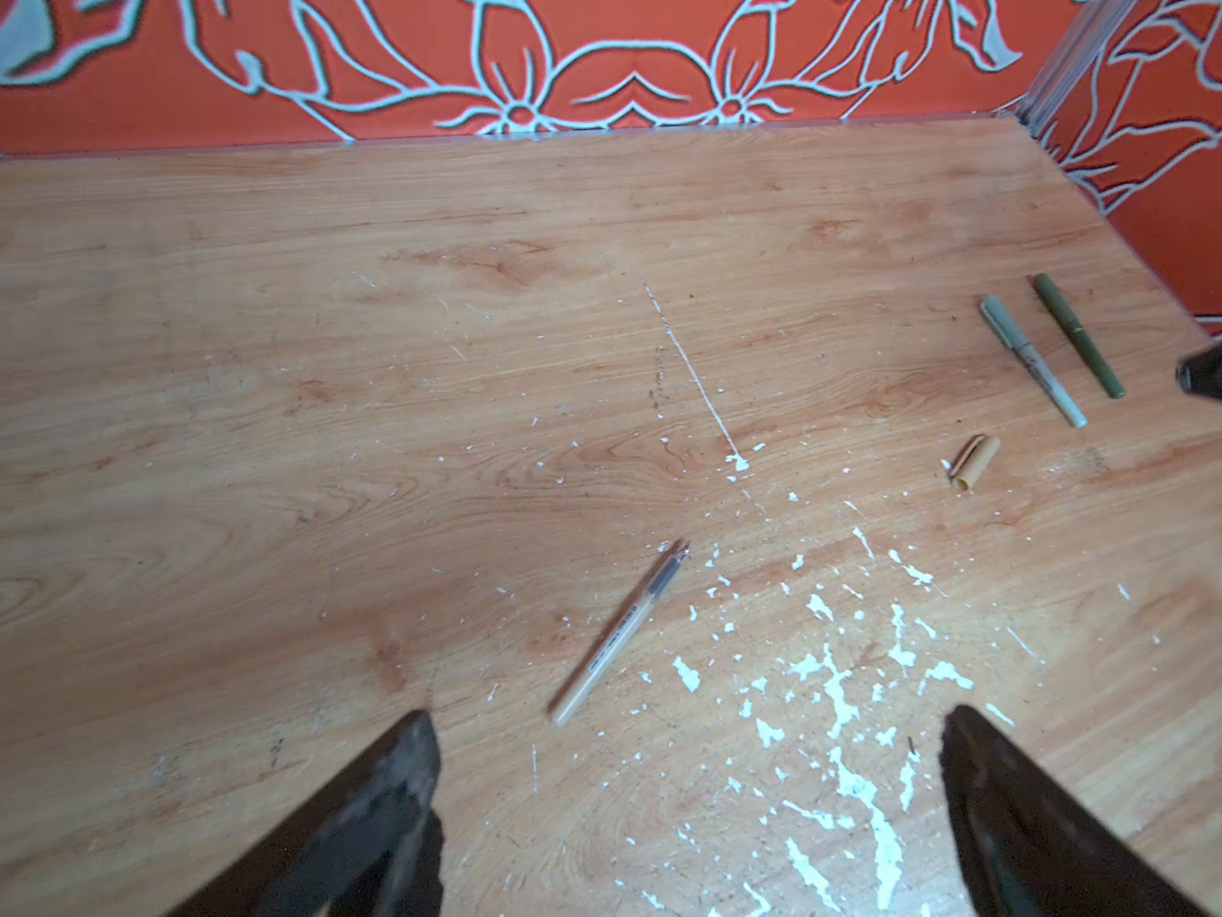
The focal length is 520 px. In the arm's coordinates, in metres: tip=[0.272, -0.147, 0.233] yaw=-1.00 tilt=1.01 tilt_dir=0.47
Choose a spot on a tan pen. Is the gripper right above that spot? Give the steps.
Tan pen: at (589, 673)
Going straight down, the gripper lands at: (617, 758)
Gap right in the picture ≈ -0.019 m
Gap up in the picture ≈ 0.039 m
Picture right, in the arm's axes = (cos(yaw), sin(yaw)) = (cos(-1.00), sin(-1.00)) = (0.540, -0.841)
Picture up, in the arm's axes = (-sin(yaw), cos(yaw)) = (0.841, 0.540)
Move = gap right × picture right + gap up × picture up = -0.019 × (0.540, -0.841) + 0.039 × (0.841, 0.540) = (0.023, 0.037) m
New position = tip + move = (0.272, -0.147) + (0.023, 0.037) = (0.295, -0.110) m
Length of the move = √(0.023² + 0.037²) = 0.044 m
Lined up (within 0.02 m)? 0.044 ≥ 0.02, so no
